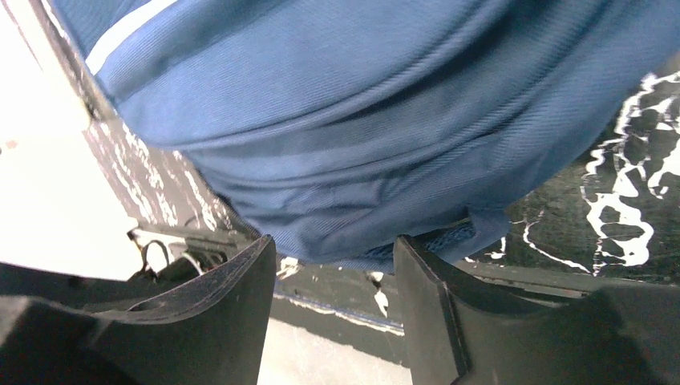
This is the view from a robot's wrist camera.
Prompt: what depth is the spot at column 38, row 256 at
Roughly is fine. Say it as you would aloud.
Response: sixty-six centimetres

Prompt: Which has the larger distance to the camera, the spot at column 289, row 154 or the spot at column 411, row 291?
Response: the spot at column 289, row 154

Prompt: what depth is the spot at column 188, row 264 at
Roughly is fine. Say it as you would aloud.
Response: fifty-seven centimetres

